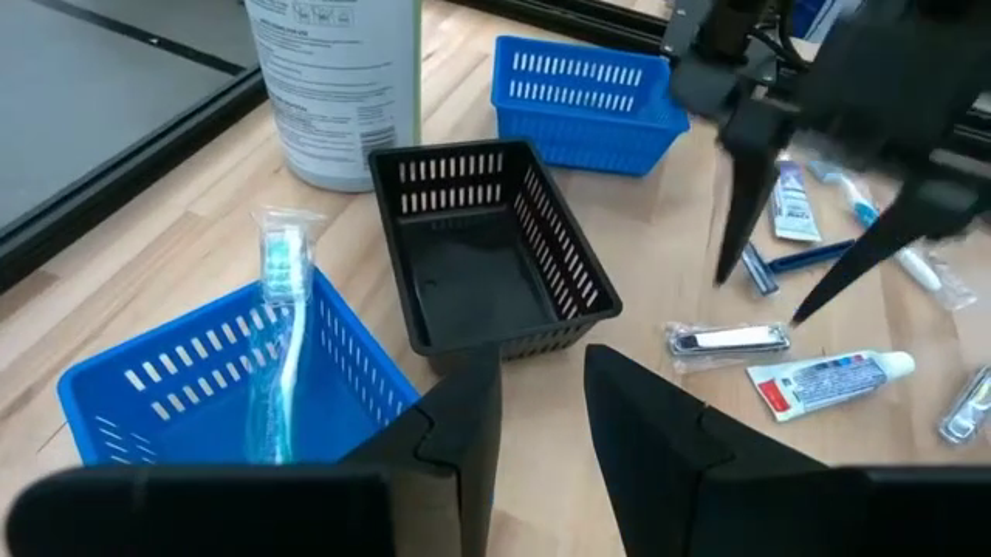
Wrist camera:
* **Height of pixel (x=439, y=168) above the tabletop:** 3.9 cm.
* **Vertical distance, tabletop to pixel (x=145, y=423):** 1.6 cm.
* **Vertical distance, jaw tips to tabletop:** 16.4 cm.
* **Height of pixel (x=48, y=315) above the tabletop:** 0.0 cm.
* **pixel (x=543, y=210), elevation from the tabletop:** 3.5 cm.
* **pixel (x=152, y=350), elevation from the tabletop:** 5.0 cm.
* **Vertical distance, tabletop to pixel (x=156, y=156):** 1.6 cm.
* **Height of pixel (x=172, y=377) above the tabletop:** 3.0 cm.
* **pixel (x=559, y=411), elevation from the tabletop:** 0.0 cm.
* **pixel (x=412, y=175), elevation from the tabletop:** 3.5 cm.
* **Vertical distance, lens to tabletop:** 25.9 cm.
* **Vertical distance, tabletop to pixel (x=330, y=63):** 10.1 cm.
